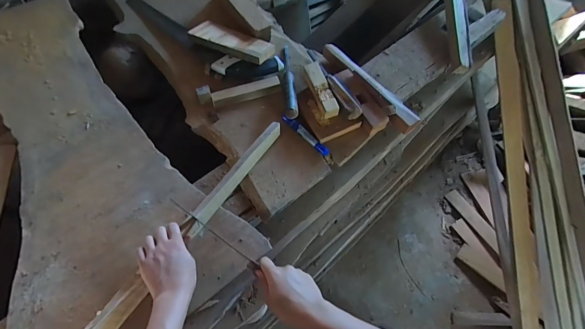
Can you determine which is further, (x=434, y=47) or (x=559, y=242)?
(x=559, y=242)

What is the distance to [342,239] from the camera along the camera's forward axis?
0.99m

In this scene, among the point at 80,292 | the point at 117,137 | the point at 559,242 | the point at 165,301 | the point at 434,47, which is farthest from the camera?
the point at 559,242

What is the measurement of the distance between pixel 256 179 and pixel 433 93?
0.62 m

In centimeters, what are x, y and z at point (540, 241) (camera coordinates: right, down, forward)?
(85.0, 26.3, 106.5)

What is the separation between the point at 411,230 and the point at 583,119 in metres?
1.08

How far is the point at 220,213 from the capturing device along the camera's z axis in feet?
2.01

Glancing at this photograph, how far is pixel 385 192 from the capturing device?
1049mm

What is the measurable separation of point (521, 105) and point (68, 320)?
1.30 meters

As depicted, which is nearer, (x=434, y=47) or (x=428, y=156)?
(x=434, y=47)

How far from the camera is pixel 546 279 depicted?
1.08m

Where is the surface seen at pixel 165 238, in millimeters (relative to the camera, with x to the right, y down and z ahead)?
(-210, 121, 512)

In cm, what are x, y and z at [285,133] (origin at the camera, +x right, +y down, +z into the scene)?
(-1.4, -6.9, 68.9)

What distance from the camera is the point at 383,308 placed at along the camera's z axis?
4.360 ft

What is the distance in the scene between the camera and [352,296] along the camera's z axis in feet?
4.43

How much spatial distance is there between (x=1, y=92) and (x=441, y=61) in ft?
3.59

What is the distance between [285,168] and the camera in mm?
664

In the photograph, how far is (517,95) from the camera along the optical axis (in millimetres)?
998

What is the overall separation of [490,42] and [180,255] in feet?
3.54

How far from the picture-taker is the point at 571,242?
1016 millimetres

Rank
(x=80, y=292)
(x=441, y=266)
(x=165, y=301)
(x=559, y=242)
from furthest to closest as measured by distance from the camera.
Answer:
(x=441, y=266)
(x=559, y=242)
(x=80, y=292)
(x=165, y=301)

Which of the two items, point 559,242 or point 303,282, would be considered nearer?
point 303,282

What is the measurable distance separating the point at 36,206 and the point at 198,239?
32.5 cm
